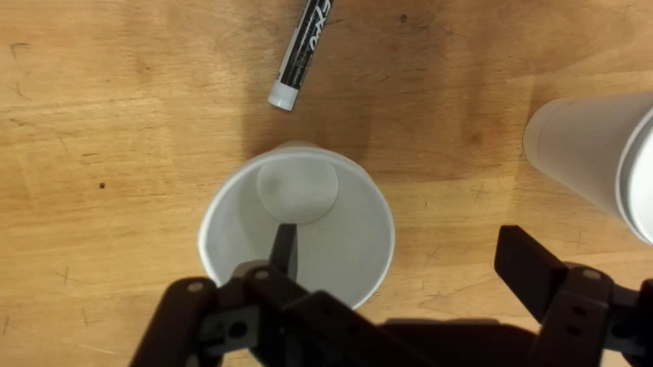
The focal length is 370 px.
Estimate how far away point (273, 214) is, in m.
0.293
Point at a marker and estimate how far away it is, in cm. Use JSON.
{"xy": [307, 33], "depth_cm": 24.5}
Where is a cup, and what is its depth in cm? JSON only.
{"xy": [300, 185], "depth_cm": 28.8}
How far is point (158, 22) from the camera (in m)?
0.252
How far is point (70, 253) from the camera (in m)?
0.292
